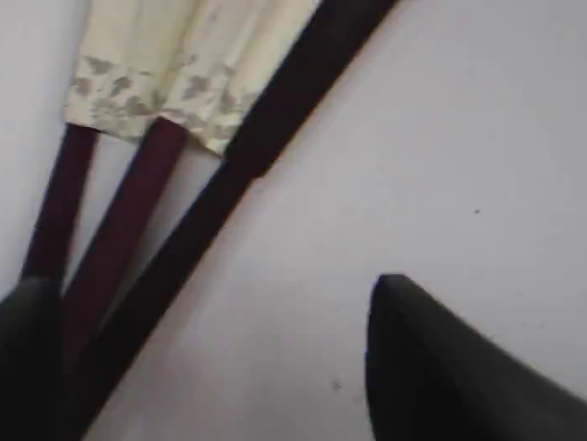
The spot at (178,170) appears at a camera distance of 8.2 inches.
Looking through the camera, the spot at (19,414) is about 3.7 inches away.
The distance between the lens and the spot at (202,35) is 8.7 inches.
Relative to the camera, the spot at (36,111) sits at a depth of 8.3 inches.
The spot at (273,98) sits 8.4 inches from the camera.
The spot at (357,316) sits 8.2 inches from the camera.
